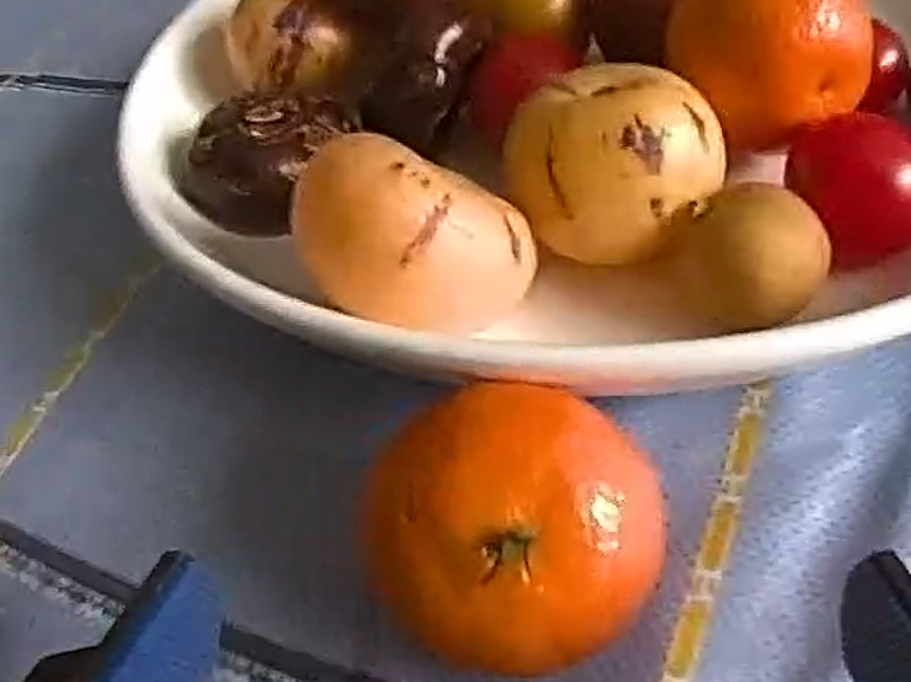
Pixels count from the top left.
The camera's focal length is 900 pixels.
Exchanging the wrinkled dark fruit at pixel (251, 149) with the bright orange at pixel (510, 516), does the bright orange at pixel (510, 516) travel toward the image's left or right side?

Left.

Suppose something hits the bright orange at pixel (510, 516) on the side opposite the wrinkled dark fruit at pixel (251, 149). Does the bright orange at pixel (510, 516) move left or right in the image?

Left.

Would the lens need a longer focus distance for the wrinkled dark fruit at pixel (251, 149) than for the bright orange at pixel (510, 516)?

Yes.

